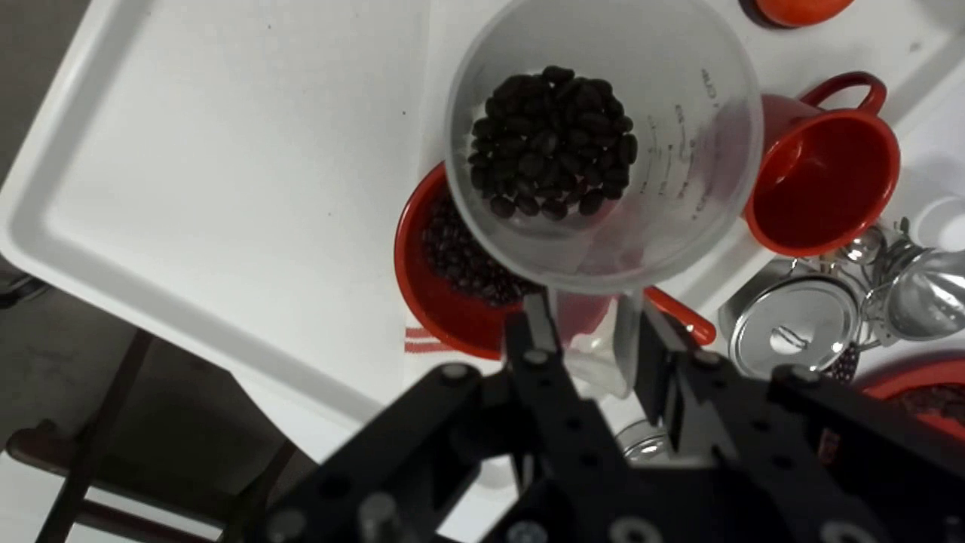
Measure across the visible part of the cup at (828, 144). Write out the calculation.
Actual span ≈ 12.2 cm
Edge pixels: (811, 256), (840, 75)
Span in pixels = √((840 − 811)² + (256 − 75)²) = 183 px
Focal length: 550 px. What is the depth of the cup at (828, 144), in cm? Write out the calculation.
Distance = focal length × actual span / span in pixels = 550 × 12.2 / 183 = 36.7 cm
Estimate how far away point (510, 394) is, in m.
0.124
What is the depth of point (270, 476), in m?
1.331
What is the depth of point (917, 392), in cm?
49.0
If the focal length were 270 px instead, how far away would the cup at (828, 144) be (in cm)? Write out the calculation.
Distance = focal length × actual span / span in pixels = 270 × 12.2 / 183 = 18.0 cm
